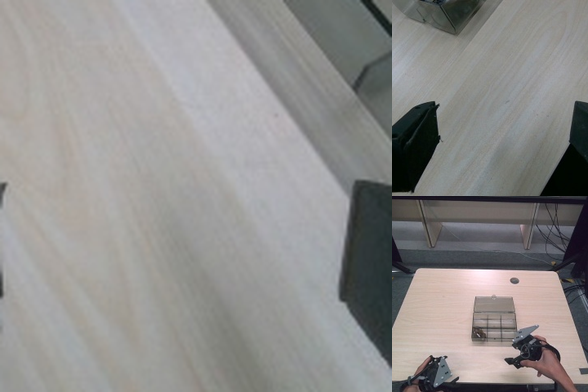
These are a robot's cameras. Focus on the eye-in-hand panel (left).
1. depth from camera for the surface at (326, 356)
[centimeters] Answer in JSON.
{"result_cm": 16.4}
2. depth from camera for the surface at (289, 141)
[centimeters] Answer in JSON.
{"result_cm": 18.1}
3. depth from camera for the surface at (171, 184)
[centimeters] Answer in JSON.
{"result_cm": 17.7}
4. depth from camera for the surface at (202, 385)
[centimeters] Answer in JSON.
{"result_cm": 16.1}
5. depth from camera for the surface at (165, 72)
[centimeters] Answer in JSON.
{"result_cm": 18.7}
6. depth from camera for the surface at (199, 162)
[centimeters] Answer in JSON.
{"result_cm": 17.9}
